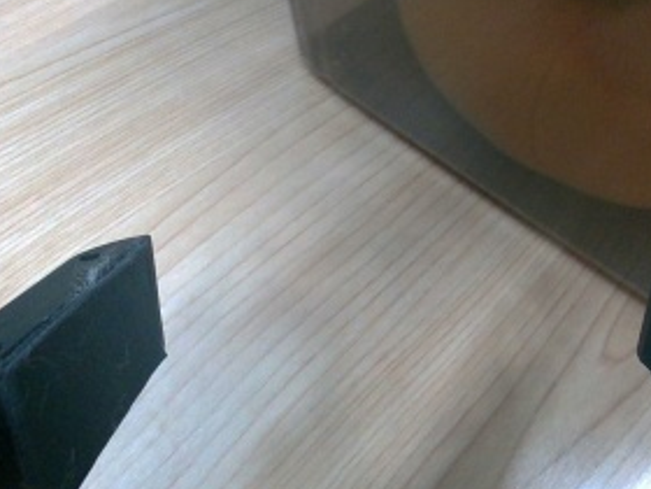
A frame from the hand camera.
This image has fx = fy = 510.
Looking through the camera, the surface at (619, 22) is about 97 mm away.
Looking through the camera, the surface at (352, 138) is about 178 mm away.
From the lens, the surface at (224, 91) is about 193 mm away.
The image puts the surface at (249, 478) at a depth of 125 mm.
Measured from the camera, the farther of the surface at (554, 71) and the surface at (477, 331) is the surface at (477, 331).
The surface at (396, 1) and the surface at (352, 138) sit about 51 mm from each other.
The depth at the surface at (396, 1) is 139 mm.
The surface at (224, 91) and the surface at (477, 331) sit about 127 mm from each other.
